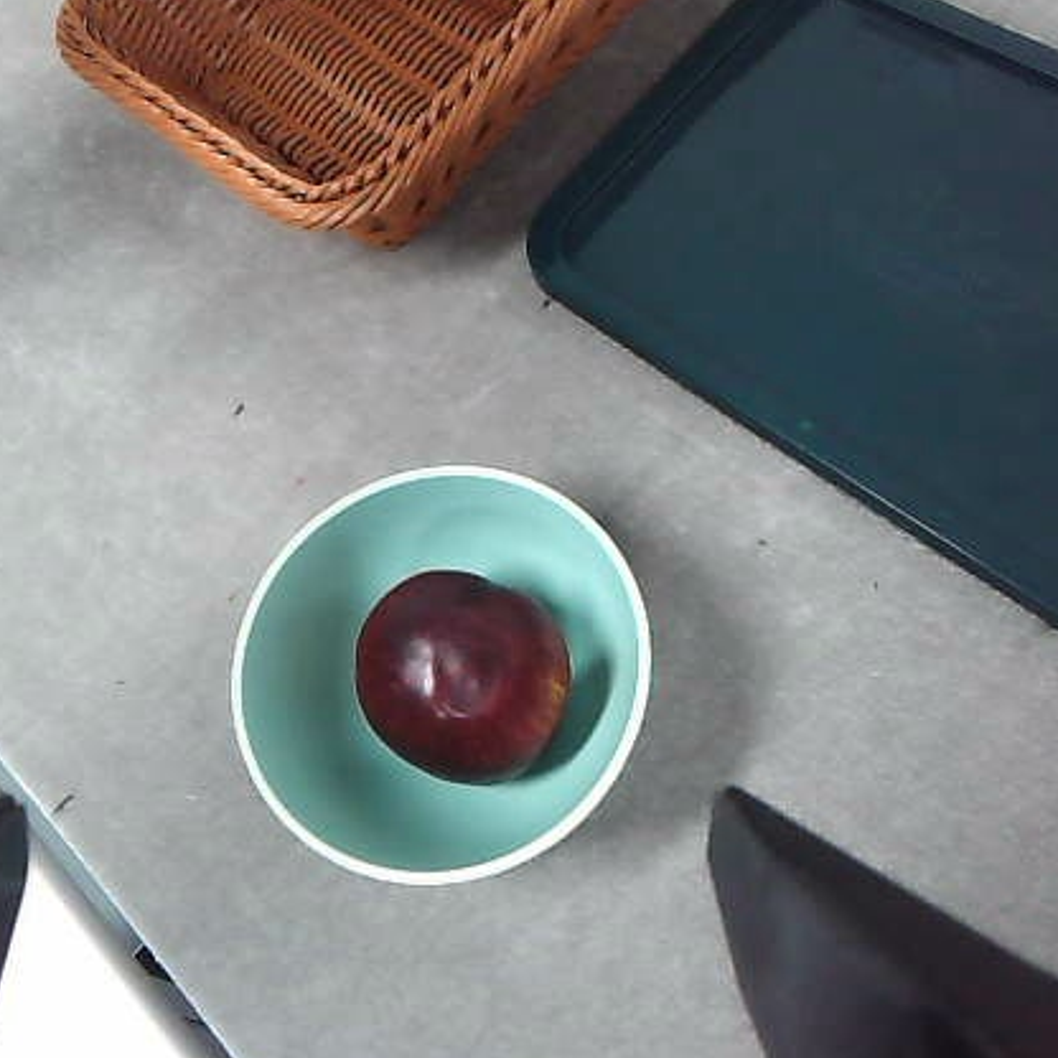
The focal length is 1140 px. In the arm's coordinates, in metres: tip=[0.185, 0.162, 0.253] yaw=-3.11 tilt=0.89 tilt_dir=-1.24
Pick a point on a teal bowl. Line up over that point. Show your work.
Teal bowl: at (390, 822)
Spot straight below the gripper: (651, 1014)
Gap right in the image ≈ -0.065 m
Gap up in the image ≈ 0.051 m
Image right, in the arm's axes = (cos(yaw), sin(yaw)) = (cos(-3.11), sin(-3.11)) = (-1.000, -0.032)
Image up, in the arm's axes = (-sin(yaw), cos(yaw)) = (0.032, -1.000)
Move = gap right × image right + gap up × image up = -0.065 × (-1.000, -0.032) + 0.051 × (0.032, -1.000) = (0.067, -0.049) m
Goal = tip + move = (0.185, 0.162) + (0.067, -0.049) = (0.252, 0.113) m
Distance to move = √(0.067² + (-0.049)²) = 0.083 m
Lined up before the move (within 0.02 m)? 0.083 ≥ 0.02, so no
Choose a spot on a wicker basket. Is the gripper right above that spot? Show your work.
Wicker basket: at (339, 80)
Spot straight below the gripper: (651, 1014)
Gap right in the image ≈ -0.086 m
Gap up in the image ≈ 0.358 m
Image right, in the arm's axes = (cos(yaw), sin(yaw)) = (cos(-3.11), sin(-3.11)) = (-1.000, -0.032)
Image up, in the arm's axes = (-sin(yaw), cos(yaw)) = (0.032, -1.000)
Move = gap right × image right + gap up × image up = -0.086 × (-1.000, -0.032) + 0.358 × (0.032, -1.000) = (0.097, -0.355) m
Goal = tip + move = (0.185, 0.162) + (0.097, -0.355) = (0.282, -0.193) m
Distance to move = √(0.097² + (-0.355)²) = 0.368 m
Lined up (within 0.02 m)? 0.368 ≥ 0.02, so no
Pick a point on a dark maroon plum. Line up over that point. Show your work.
Dark maroon plum: at (459, 657)
Spot straight below the gripper: (651, 1014)
Gap right in the image ≈ -0.034 m
Gap up in the image ≈ 0.086 m
Image right, in the arm's axes = (cos(yaw), sin(yaw)) = (cos(-3.11), sin(-3.11)) = (-1.000, -0.032)
Image up, in the arm's axes = (-sin(yaw), cos(yaw)) = (0.032, -1.000)
Move = gap right × image right + gap up × image up = -0.034 × (-1.000, -0.032) + 0.086 × (0.032, -1.000) = (0.037, -0.085) m
Goal = tip + move = (0.185, 0.162) + (0.037, -0.085) = (0.222, 0.077) m
Distance to move = √(0.037² + (-0.085)²) = 0.093 m
Lined up before the move (within 0.02 m)? 0.093 ≥ 0.02, so no
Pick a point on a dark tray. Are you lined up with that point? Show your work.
Dark tray: at (871, 219)
Spot straight below the gripper: (651, 1014)
Gap right in the image ≈ 0.099 m
Gap up in the image ≈ 0.242 m
Image right, in the arm's axes = (cos(yaw), sin(yaw)) = (cos(-3.11), sin(-3.11)) = (-1.000, -0.032)
Image up, in the arm's axes = (-sin(yaw), cos(yaw)) = (0.032, -1.000)
Move = gap right × image right + gap up × image up = 0.099 × (-1.000, -0.032) + 0.242 × (0.032, -1.000) = (-0.091, -0.245) m
Goal = tip + move = (0.185, 0.162) + (-0.091, -0.245) = (0.094, -0.083) m
Distance to move = √((-0.091)² + (-0.245)²) = 0.261 m
Lined up (within 0.02 m)? 0.261 ≥ 0.02, so no
